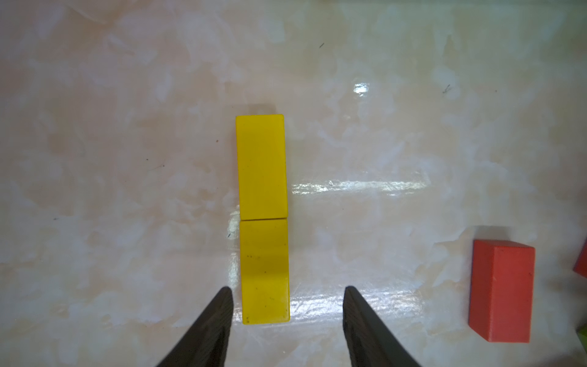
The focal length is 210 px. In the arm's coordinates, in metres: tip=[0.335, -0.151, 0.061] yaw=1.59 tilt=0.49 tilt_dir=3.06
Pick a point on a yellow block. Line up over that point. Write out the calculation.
Yellow block: at (265, 270)
Going straight down, the gripper lands at: (287, 267)
Gap right in the picture ≈ -0.014 m
Gap up in the picture ≈ -0.002 m
Picture right, in the arm's axes = (cos(yaw), sin(yaw)) = (cos(1.59), sin(1.59)) = (-0.019, 1.000)
Picture up, in the arm's axes = (-sin(yaw), cos(yaw)) = (-1.000, -0.019)
Move = gap right · picture right + gap up · picture up = -0.014 · (-0.019, 1.000) + (-0.002) · (-1.000, -0.019) = (0.002, -0.014) m
New position = tip + move = (0.335, -0.151) + (0.002, -0.014) = (0.337, -0.165) m
Length of the move = √(0.002² + (-0.014)²) = 0.014 m
Lined up before moving (within 0.02 m)? 0.014 < 0.02, so yes
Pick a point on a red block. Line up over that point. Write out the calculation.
Red block: at (501, 292)
Going straight down, the gripper lands at: (287, 267)
Gap right in the picture ≈ 0.140 m
Gap up in the picture ≈ -0.018 m
Picture right, in the arm's axes = (cos(yaw), sin(yaw)) = (cos(1.59), sin(1.59)) = (-0.019, 1.000)
Picture up, in the arm's axes = (-sin(yaw), cos(yaw)) = (-1.000, -0.019)
Move = gap right · picture right + gap up · picture up = 0.140 · (-0.019, 1.000) + (-0.018) · (-1.000, -0.019) = (0.015, 0.140) m
New position = tip + move = (0.335, -0.151) + (0.015, 0.140) = (0.350, -0.011) m
Length of the move = √(0.015² + 0.140²) = 0.141 m
Lined up before moving (within 0.02 m)? 0.141 ≥ 0.02, so no
